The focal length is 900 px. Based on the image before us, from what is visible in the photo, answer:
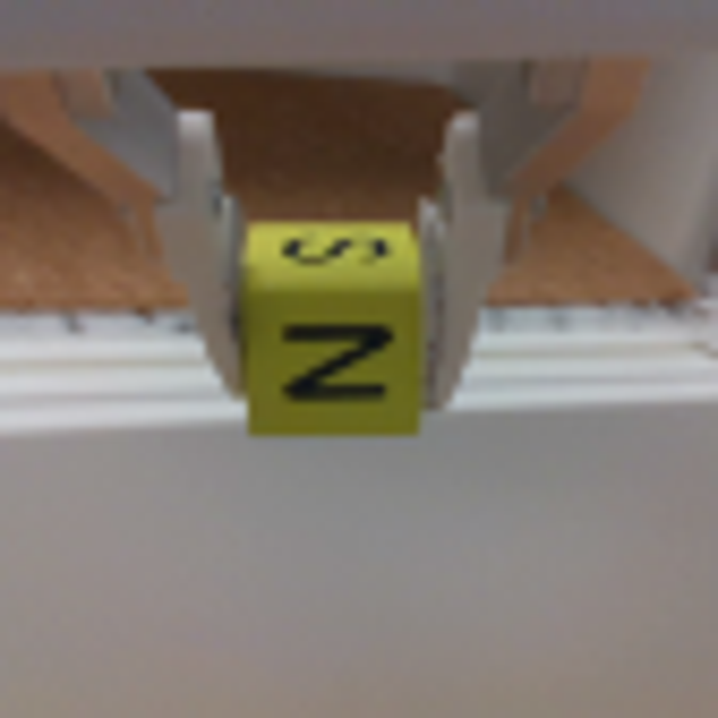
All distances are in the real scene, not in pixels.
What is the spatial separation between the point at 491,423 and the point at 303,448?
6.1cm

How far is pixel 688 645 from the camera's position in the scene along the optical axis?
13.14 inches

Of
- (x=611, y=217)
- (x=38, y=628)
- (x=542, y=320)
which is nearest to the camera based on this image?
(x=38, y=628)

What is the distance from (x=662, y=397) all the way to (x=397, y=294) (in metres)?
0.17

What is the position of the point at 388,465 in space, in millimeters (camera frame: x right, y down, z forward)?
(7, 33, 280)

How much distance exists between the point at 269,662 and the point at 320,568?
0.04m

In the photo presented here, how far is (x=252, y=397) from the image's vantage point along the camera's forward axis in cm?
17.4

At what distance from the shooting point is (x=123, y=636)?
0.900 ft

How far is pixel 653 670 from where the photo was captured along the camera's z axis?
0.33 m

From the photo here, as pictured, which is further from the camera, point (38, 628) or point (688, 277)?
point (688, 277)

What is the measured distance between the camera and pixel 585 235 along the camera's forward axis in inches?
15.31

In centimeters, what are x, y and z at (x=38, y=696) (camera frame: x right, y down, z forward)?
(-9.9, 10.2, 27.5)

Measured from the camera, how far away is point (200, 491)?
266 mm

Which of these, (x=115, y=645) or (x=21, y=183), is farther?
(x=21, y=183)

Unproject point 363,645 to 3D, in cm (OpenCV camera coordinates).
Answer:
(-0.1, 9.4, 29.8)

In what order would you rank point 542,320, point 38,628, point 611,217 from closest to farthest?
1. point 38,628
2. point 542,320
3. point 611,217

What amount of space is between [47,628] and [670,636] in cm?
21.5

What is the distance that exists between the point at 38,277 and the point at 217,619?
0.402 feet

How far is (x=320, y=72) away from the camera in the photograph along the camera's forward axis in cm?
57.0

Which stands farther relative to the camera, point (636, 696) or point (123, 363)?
point (636, 696)

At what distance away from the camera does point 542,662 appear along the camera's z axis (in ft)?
1.04

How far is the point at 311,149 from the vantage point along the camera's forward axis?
0.44 metres

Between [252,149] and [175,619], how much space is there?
9.23 inches
